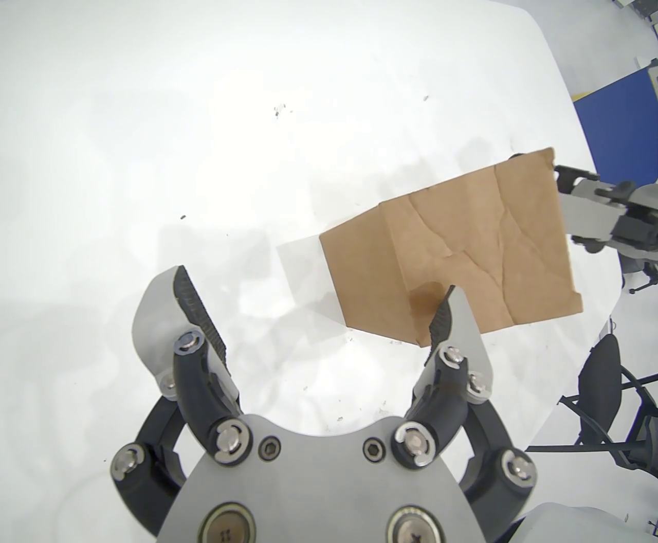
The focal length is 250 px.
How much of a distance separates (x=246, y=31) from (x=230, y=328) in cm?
23.3

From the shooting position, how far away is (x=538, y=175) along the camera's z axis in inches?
4.24

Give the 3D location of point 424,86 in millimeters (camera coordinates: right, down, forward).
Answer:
(115, -212, 261)

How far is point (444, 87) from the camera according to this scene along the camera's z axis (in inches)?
10.81

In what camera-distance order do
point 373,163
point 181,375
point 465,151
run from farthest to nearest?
point 465,151 → point 373,163 → point 181,375

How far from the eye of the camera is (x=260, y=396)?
175 mm

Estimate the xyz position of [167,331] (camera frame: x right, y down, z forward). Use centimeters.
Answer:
(-4.8, 1.7, 7.5)

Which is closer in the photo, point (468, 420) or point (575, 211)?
point (468, 420)

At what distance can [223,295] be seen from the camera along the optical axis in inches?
6.66

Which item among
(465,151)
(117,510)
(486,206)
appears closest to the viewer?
(486,206)

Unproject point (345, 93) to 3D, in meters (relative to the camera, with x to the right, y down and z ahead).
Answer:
(0.023, -0.168, 0.219)

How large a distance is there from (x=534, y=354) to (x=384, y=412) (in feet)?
0.81

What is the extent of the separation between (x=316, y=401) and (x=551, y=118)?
1.869 feet

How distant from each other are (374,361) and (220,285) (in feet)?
0.47

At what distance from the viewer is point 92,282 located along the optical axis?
0.459 ft

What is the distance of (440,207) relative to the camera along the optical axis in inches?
4.51

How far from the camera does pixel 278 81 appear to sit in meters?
0.19

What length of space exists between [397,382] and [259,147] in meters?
0.23

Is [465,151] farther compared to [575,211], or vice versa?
[465,151]

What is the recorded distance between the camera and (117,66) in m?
0.15

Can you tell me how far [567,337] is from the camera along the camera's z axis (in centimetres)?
35.2

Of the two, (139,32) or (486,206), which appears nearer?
(486,206)

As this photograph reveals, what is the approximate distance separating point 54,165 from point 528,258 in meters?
0.27
